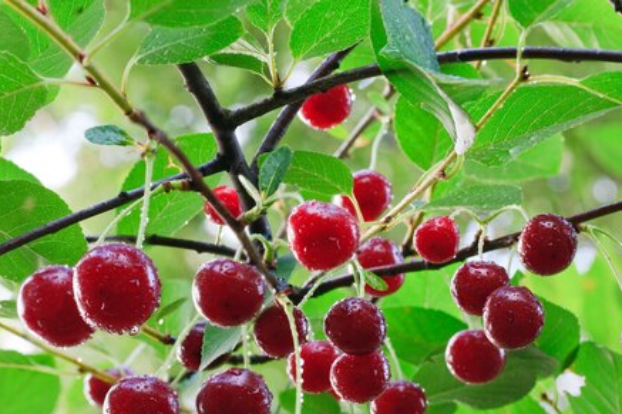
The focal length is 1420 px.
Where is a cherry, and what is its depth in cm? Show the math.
Location: (116, 288)
Endpoints: (96, 248), (137, 330)
Size in the image = √((137 - 96)² + (330 - 248)²) = 92 px
Physical size ≈ 1.9 cm
Distance from the camera = focal length · physical size / size in the image = 1420 · 1.9 / 92 = 29.3 cm
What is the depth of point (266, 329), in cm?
32.4
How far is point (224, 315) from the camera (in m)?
0.298
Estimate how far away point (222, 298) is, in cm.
29.7
